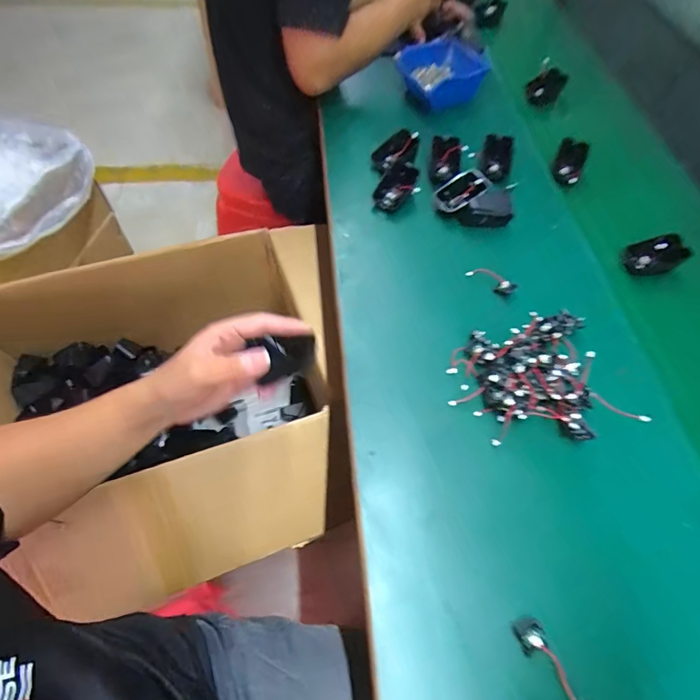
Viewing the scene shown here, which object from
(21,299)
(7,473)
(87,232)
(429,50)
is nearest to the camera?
(7,473)

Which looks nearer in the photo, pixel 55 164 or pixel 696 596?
pixel 696 596

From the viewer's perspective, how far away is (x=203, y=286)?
29.01 inches

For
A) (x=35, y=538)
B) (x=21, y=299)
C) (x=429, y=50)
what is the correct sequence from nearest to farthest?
(x=35, y=538) < (x=21, y=299) < (x=429, y=50)

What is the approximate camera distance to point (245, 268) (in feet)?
2.416

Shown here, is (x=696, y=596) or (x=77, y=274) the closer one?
(x=696, y=596)

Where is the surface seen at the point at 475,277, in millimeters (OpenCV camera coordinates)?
(156, -91, 517)

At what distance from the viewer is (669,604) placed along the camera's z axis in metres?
0.429

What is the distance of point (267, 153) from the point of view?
716mm

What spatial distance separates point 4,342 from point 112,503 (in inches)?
14.83

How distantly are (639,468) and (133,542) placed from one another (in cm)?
59.8

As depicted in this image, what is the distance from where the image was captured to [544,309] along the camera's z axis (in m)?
0.521

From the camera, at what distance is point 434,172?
1.994 ft

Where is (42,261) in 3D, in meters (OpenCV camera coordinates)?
(-0.617, -0.178, 0.835)

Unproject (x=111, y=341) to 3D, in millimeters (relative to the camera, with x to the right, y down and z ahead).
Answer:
(-434, -16, 758)

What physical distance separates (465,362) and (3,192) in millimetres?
785

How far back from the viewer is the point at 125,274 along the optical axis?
0.660m

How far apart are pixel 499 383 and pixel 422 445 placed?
10.6 cm

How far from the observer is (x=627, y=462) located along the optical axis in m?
0.469

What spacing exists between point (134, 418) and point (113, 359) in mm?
453

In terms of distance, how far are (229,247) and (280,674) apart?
22.95 inches

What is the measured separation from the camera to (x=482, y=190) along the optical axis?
21.47 inches

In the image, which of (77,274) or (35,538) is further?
(77,274)
